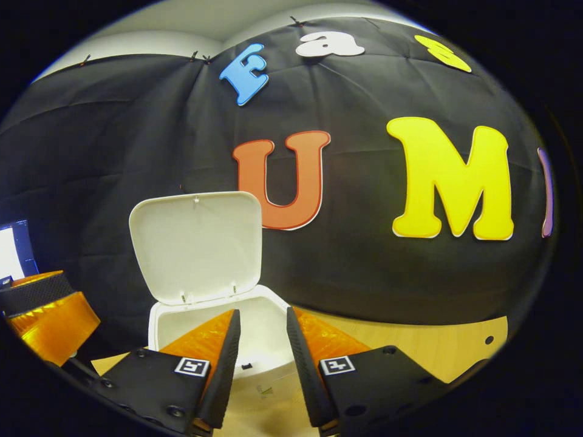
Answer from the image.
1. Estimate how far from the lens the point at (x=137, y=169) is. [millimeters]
588 mm.
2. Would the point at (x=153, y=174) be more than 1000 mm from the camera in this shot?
No.
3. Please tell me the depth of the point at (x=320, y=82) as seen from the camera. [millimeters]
424 mm.
